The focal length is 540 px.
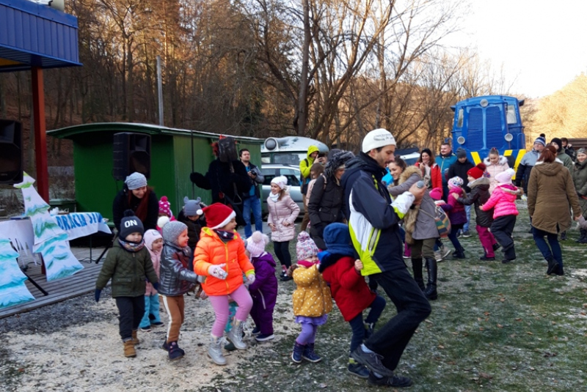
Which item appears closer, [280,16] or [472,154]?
[472,154]

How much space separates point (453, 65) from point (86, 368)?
36133 mm

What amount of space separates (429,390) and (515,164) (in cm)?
1296

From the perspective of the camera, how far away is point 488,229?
9.22 metres

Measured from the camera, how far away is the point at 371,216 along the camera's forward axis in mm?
3883

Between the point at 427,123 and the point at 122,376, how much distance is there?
3413 centimetres

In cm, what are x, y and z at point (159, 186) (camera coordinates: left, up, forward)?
(307, 22, 1230)

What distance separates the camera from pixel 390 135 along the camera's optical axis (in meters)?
4.08

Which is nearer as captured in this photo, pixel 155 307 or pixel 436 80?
pixel 155 307

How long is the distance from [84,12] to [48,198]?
19.3m

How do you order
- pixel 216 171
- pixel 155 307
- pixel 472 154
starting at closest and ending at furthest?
1. pixel 155 307
2. pixel 216 171
3. pixel 472 154

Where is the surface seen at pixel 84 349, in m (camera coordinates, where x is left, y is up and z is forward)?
(2.09, -1.53, 5.34)

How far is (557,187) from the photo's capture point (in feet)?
25.4

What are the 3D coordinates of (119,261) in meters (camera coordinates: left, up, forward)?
(1.67, -0.63, 5.13)

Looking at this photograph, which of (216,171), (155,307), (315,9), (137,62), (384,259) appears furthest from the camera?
(137,62)

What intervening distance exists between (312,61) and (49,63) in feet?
48.5

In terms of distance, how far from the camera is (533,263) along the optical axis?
8.73 m

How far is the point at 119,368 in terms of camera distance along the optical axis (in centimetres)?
482

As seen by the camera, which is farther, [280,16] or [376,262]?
[280,16]

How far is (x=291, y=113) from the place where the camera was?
81.6ft

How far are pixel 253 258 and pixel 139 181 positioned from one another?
6.53 feet

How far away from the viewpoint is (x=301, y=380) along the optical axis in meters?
4.46

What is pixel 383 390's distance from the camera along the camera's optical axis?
422cm
